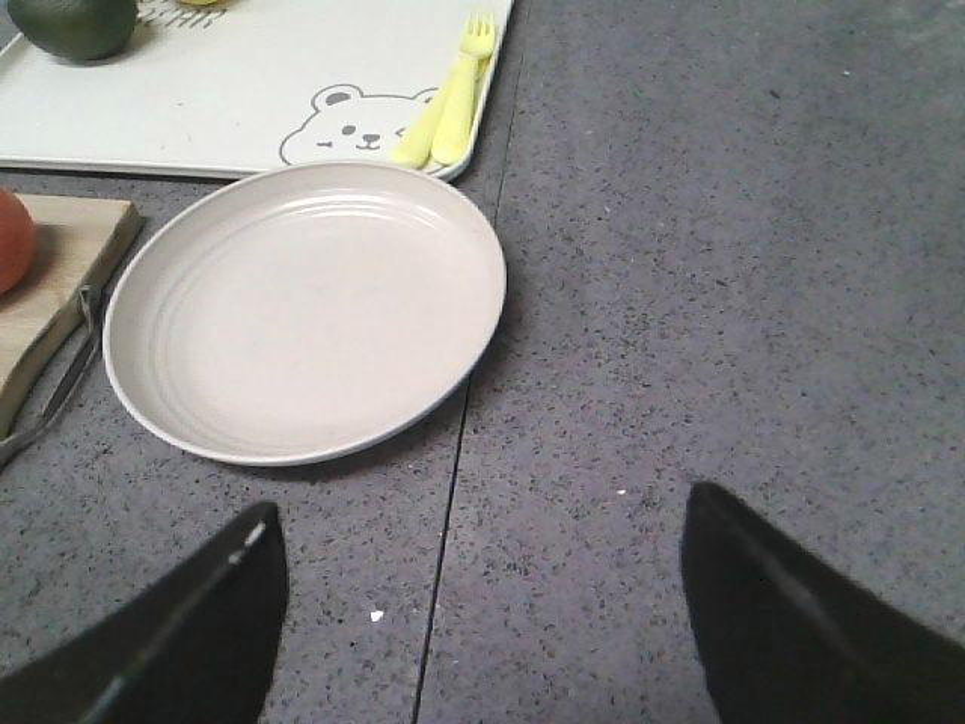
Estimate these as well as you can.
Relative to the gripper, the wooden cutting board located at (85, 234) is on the left.
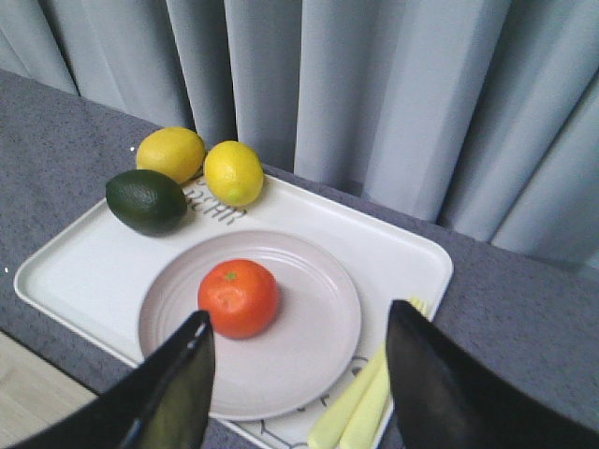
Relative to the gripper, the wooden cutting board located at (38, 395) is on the left.
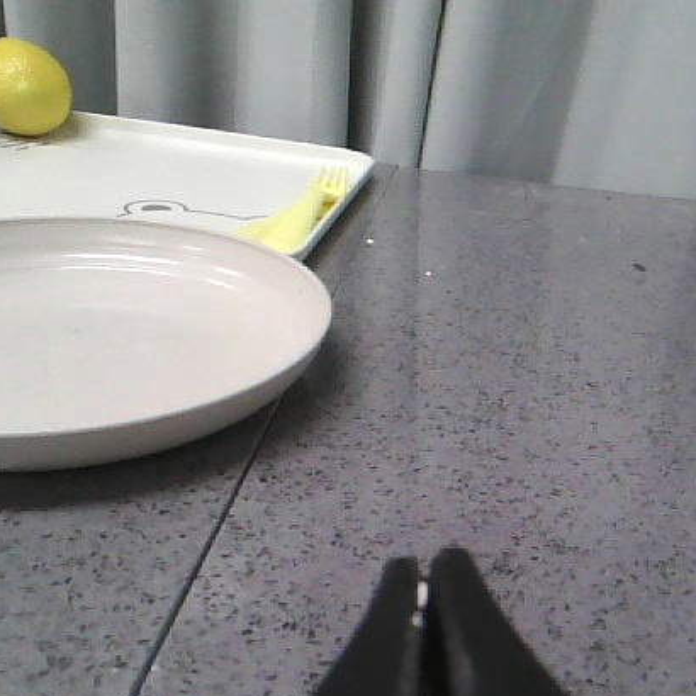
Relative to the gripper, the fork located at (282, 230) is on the left.
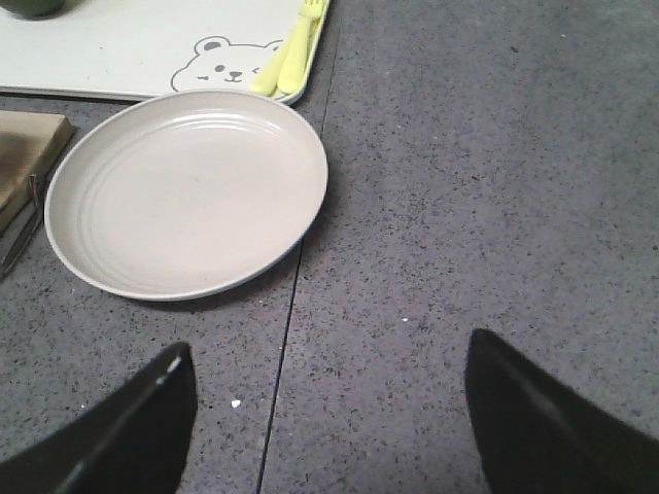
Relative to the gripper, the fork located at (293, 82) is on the left.
